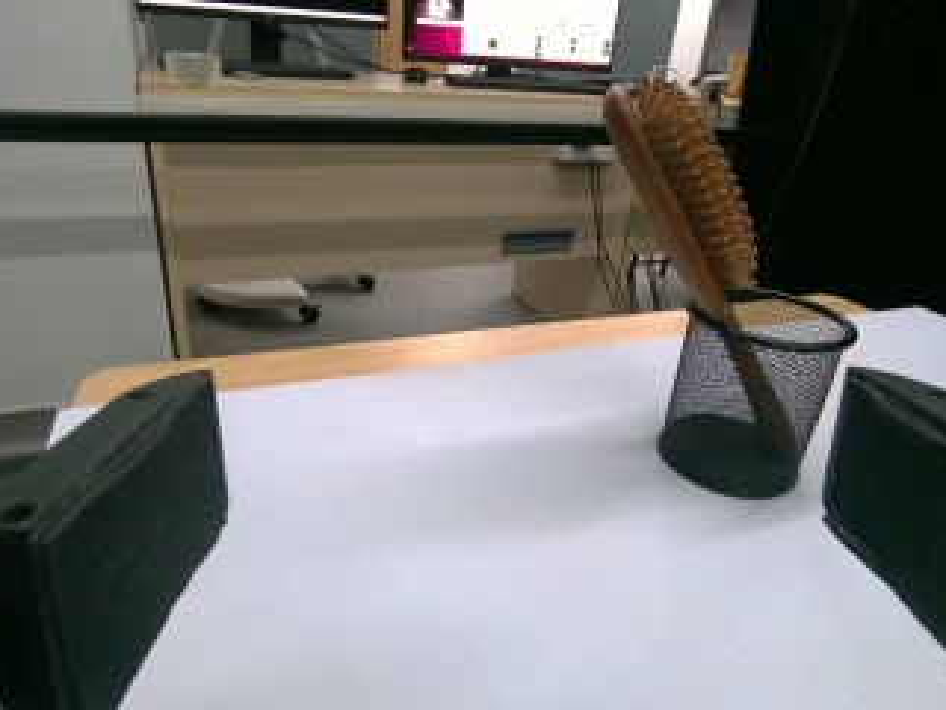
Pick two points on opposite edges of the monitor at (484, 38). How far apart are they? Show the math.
Actual size ≈ 59.9 cm
Edge pixels: (403, 38), (616, 38)
Size in the image = 616 − 403 = 213 px
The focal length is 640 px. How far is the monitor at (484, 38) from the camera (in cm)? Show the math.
Depth = focal length × actual size / size in the image = 640 × 59.9 / 213 = 180.0 cm
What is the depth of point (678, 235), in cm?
31.1
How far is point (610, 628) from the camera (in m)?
0.276
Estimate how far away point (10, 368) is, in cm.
132.8
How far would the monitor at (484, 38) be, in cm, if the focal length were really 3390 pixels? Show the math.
Depth = focal length × actual size / size in the image = 3390 × 59.9 / 213 = 953.3 cm
